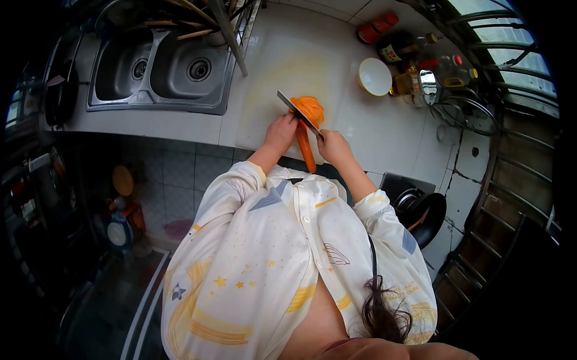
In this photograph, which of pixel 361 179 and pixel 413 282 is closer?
pixel 413 282

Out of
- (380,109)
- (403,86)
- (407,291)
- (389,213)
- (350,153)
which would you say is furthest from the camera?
(380,109)

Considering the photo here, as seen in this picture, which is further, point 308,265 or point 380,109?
point 380,109

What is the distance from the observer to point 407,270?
0.701 feet

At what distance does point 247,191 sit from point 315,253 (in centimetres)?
17.4

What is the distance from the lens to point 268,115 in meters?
0.529

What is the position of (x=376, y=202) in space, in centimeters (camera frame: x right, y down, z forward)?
(20.2, 5.3, 37.1)

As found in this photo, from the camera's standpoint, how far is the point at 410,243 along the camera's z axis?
289 millimetres

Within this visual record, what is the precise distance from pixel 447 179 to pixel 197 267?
1.083 metres

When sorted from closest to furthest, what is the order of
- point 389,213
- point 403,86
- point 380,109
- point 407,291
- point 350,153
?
point 407,291 < point 389,213 < point 350,153 < point 403,86 < point 380,109

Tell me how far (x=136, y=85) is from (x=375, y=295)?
1052 mm

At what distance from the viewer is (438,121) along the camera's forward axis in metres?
0.604

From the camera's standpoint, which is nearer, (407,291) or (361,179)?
(407,291)

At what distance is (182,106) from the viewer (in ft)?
1.621

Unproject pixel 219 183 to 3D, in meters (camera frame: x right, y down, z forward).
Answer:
(-0.127, 0.009, 0.342)

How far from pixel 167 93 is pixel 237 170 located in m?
0.545

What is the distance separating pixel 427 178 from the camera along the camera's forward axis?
70.3cm

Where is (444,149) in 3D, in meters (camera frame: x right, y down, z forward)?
(0.794, -0.147, 0.658)

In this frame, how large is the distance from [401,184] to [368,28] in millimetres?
648

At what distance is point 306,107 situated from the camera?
51.3 cm

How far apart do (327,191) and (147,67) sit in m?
0.715

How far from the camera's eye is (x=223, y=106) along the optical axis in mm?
520

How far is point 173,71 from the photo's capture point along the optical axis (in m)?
0.547
